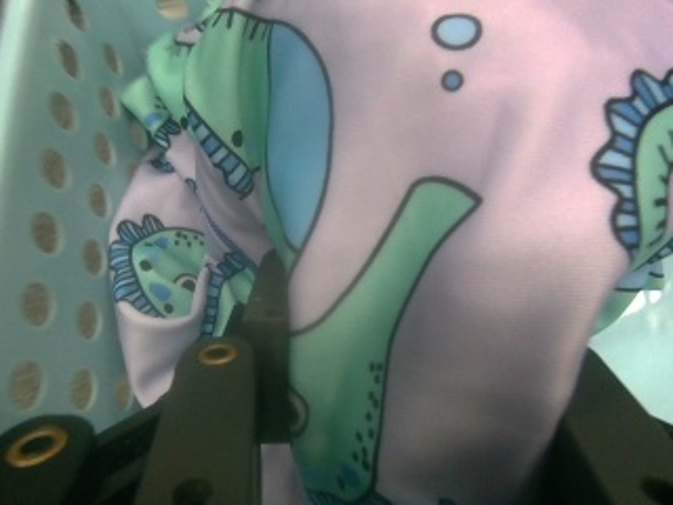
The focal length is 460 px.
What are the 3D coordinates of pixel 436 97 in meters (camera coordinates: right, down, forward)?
(0.013, -0.019, 0.058)

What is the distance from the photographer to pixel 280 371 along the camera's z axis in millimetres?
76

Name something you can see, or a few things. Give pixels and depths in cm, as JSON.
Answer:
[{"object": "cloth", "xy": [463, 211], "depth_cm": 5.7}, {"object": "basket wall", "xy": [32, 211], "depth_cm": 9.5}]

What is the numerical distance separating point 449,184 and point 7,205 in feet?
0.278

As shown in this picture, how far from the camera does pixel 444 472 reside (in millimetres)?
65

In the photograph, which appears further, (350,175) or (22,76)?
(22,76)

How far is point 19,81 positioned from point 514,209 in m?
0.100

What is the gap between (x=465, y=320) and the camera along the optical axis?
5.7 centimetres

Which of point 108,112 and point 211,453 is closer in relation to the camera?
point 211,453

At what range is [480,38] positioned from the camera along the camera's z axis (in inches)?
2.26

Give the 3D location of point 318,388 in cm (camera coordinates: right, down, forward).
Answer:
(-0.3, 2.1, 7.1)

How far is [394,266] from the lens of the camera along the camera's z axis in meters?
0.061

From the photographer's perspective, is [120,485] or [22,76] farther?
[22,76]

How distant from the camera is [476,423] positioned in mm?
61

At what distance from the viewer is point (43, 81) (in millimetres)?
99

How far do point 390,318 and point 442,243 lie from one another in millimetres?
13

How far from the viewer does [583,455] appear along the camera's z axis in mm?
53
